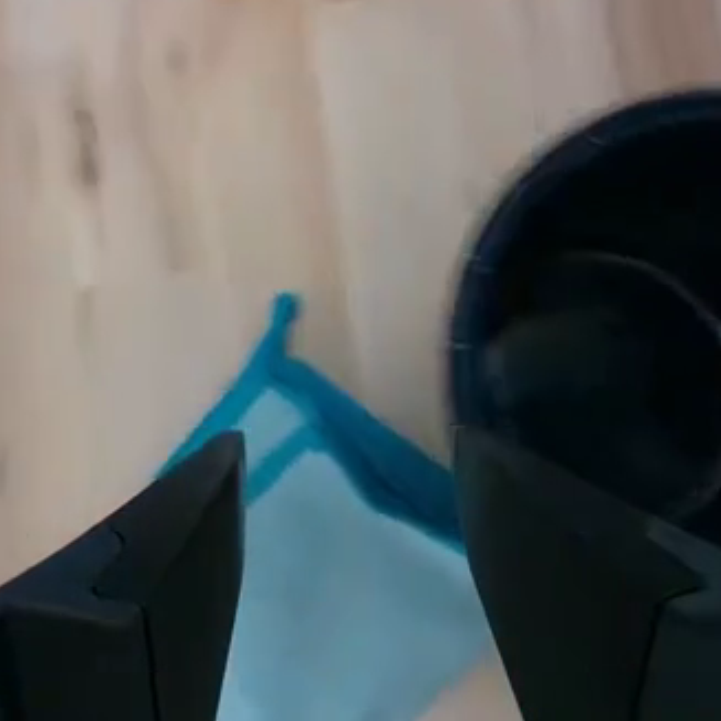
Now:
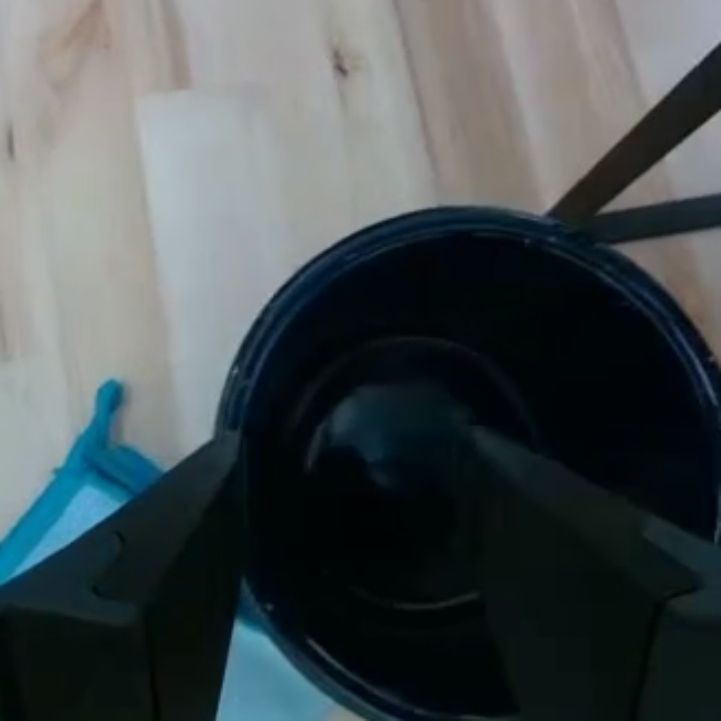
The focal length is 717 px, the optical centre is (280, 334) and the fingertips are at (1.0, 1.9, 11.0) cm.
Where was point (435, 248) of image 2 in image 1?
[685, 133]
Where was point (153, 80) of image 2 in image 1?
out of view
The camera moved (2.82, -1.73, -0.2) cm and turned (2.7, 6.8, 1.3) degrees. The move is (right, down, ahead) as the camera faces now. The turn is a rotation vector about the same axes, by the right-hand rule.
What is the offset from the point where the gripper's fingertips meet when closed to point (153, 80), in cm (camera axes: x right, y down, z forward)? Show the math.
Same point in image 1: out of view, so can't triangulate
Depth: about 25.3 cm
Right of the camera = (x - centre x) * depth / focal length = (153 - 280) * 25.3 / 717 = -4.5 cm
Down from the camera = (y - centre y) * depth / focal length = (80 - 334) * 25.3 / 717 = -9.0 cm
Offset = (right, down, depth) - fingertips = (-4.5, -9.0, 25.3) - (1.0, 1.9, 11.0) = (-5.5, -10.9, 14.3) cm
Between the fingers? no
